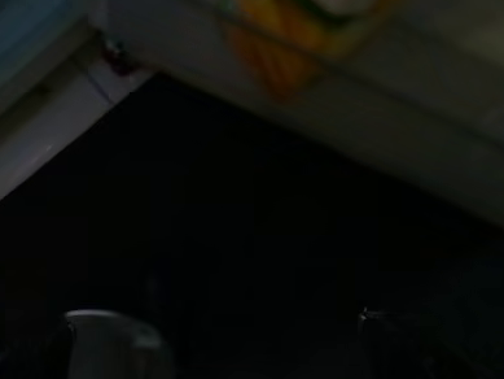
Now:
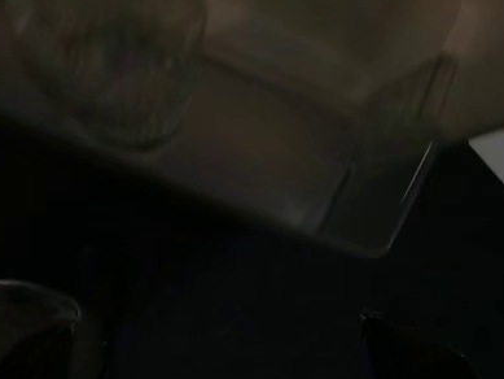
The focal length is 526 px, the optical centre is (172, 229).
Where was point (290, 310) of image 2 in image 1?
[499, 364]
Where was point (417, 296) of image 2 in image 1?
out of view
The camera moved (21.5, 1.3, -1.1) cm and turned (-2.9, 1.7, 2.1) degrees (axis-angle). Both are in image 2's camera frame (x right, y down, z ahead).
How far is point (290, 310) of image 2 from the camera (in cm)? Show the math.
Same point in image 1: (499, 364)
Lens distortion: small
With the camera's turn undone = (499, 364) rotated by (2.9, -1.7, -2.1) degrees = (478, 322)
Disparity in x = 478 - 290 = 188 px
Pixels from centre = 478 - 172 = 306 px
Depth = (focal length * move right - pixels from centre * move ahead) / disparity = (526 * 21.5 - 306 * (-1.1)) / 188 = (11309 - (-336.6)) / 188 = 11645.6 / 188 = 61.9 cm
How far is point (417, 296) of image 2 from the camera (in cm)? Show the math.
Same point in image 1: out of view, so can't triangulate
Depth: about 61.5 cm
